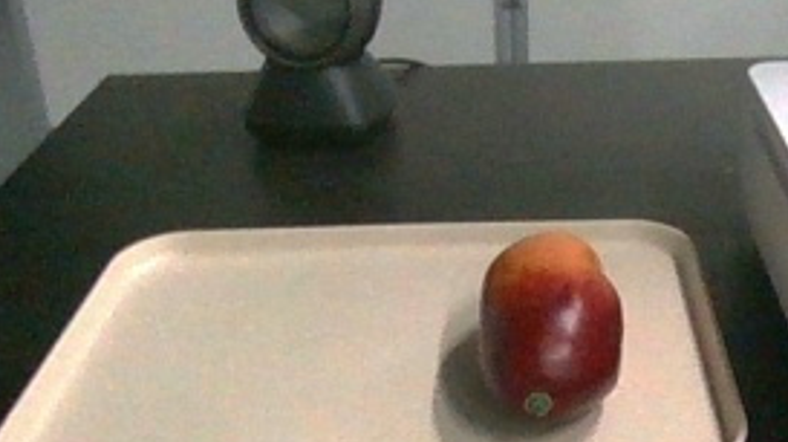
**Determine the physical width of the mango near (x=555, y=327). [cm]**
About 5.7cm across.

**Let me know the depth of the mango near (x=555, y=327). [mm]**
About 455mm.

